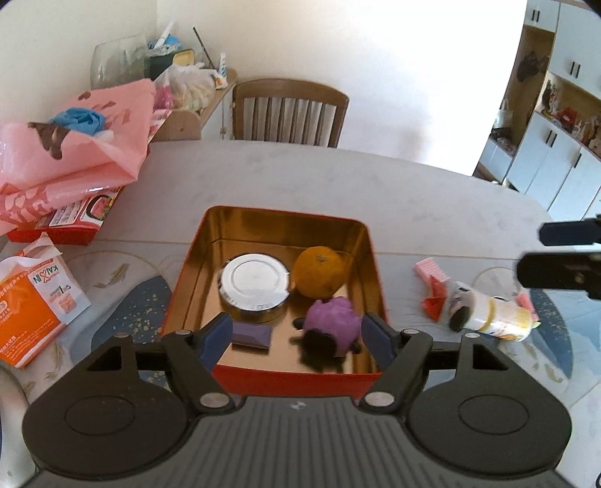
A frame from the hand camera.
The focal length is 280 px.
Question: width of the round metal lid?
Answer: 2.7 in

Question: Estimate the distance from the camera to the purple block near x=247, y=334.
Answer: 9.5 in

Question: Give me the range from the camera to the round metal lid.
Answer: 10.8 in

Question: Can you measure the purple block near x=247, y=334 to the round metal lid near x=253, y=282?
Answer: 2.2 in

